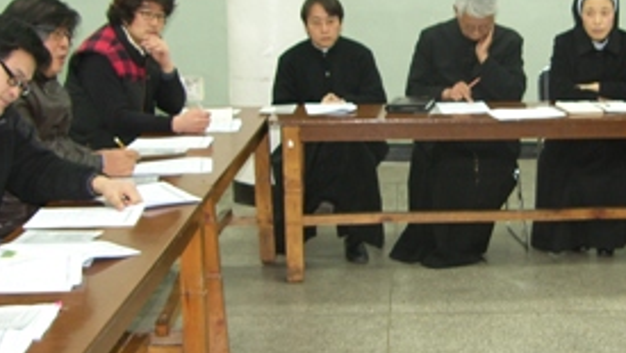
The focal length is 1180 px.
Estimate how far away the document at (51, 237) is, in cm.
323.2
